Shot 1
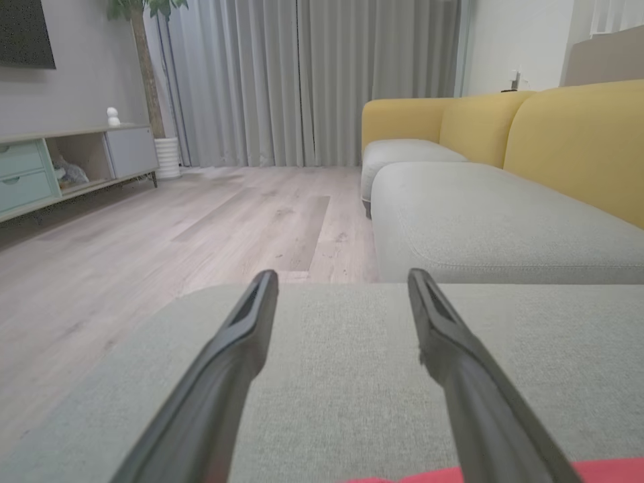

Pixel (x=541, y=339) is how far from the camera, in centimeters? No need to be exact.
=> Roughly 29 centimeters
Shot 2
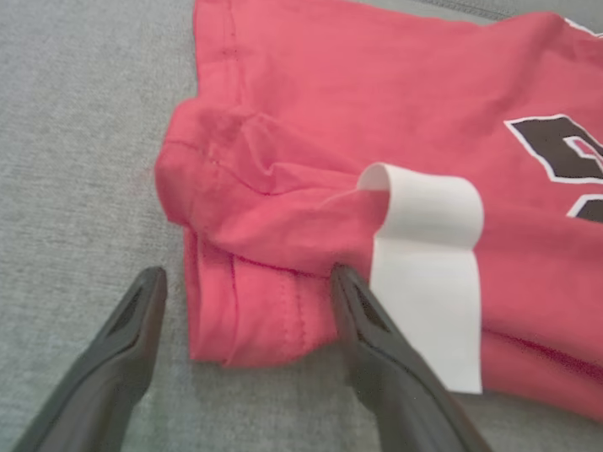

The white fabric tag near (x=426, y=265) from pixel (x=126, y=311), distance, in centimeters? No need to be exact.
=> Roughly 7 centimeters
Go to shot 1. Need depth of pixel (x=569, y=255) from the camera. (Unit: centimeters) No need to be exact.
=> Roughly 55 centimeters
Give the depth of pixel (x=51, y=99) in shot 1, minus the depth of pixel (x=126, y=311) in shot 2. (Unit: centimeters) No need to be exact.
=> 210 centimeters
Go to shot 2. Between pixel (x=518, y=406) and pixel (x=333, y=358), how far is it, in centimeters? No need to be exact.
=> Roughly 5 centimeters
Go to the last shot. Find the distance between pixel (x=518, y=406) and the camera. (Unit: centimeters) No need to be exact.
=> Roughly 11 centimeters
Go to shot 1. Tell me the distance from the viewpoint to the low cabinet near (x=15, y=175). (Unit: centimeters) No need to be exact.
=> Roughly 162 centimeters
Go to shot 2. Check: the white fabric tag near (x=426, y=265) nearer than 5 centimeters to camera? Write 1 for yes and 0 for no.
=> 0
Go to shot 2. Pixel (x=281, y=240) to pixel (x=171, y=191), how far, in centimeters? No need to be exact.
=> Roughly 3 centimeters
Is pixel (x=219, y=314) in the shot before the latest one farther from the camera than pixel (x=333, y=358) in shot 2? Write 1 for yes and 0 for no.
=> 1
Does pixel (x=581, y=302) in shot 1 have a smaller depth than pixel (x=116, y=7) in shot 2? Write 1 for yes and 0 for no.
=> 0
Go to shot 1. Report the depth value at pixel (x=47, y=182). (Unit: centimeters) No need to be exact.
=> Roughly 180 centimeters
